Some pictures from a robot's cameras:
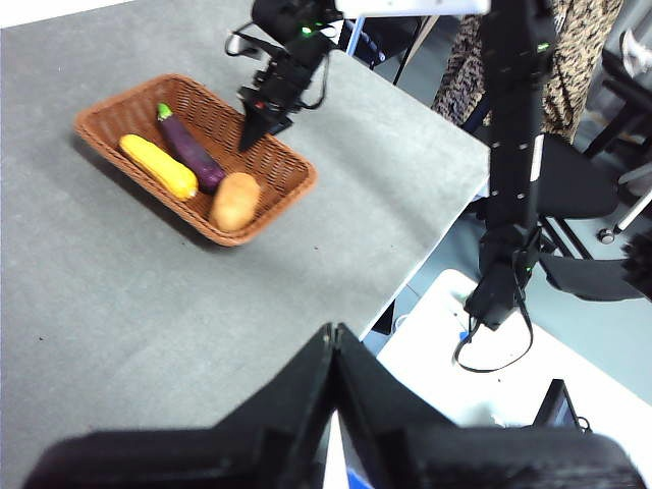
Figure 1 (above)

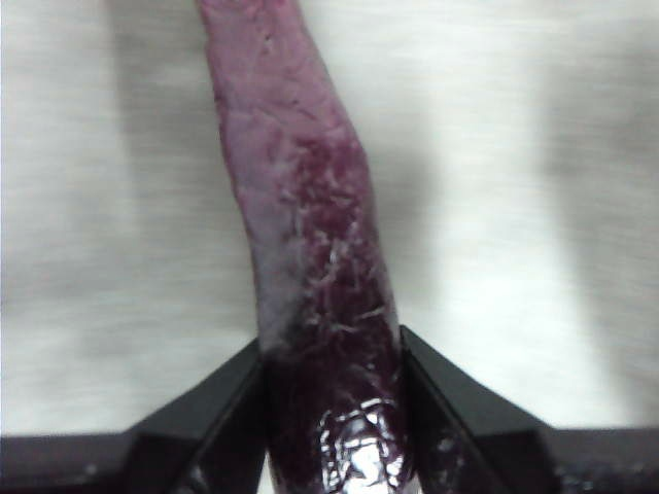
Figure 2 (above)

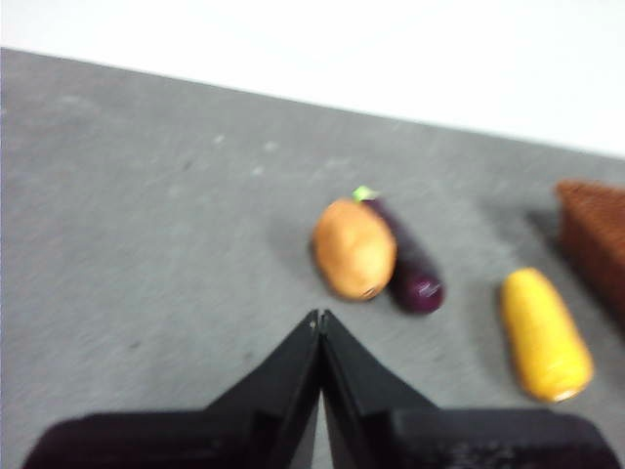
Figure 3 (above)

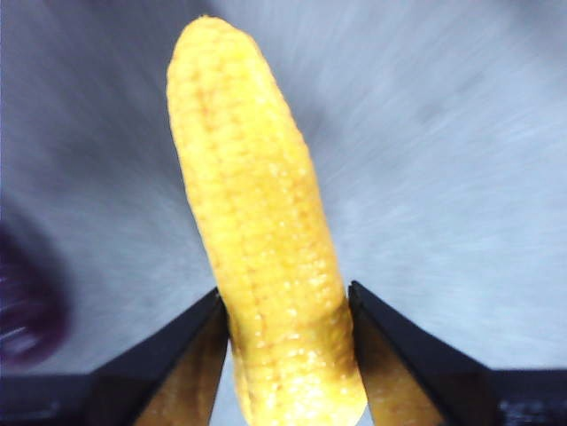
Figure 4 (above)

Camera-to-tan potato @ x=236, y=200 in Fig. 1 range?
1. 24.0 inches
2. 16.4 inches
1
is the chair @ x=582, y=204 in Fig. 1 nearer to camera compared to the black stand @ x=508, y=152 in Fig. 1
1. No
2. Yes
1
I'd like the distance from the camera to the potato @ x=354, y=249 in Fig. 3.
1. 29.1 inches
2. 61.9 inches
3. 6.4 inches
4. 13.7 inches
4
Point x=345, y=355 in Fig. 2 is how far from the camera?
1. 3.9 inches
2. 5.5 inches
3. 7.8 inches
1
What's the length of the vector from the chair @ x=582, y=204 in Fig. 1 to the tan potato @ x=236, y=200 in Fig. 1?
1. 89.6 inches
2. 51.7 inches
2
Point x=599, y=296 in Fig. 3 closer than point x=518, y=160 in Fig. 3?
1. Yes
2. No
1
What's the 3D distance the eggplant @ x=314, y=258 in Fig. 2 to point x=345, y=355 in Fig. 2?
0.9 inches
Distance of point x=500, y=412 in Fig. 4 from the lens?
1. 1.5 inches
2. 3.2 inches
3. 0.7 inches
2
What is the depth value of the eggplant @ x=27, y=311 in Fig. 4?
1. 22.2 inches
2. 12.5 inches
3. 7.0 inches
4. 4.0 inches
3
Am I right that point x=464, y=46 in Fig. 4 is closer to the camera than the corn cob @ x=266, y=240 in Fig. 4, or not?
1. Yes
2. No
2
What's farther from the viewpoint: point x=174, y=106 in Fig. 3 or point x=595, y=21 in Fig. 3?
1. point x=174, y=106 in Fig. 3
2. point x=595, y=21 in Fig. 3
2
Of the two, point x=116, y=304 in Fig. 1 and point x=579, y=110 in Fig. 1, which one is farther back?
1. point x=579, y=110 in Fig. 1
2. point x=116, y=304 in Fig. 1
1
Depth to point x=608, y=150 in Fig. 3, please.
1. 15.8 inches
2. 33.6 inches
2
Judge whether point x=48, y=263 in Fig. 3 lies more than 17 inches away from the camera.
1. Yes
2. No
2
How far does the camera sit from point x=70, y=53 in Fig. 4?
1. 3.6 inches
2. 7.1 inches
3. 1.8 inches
2
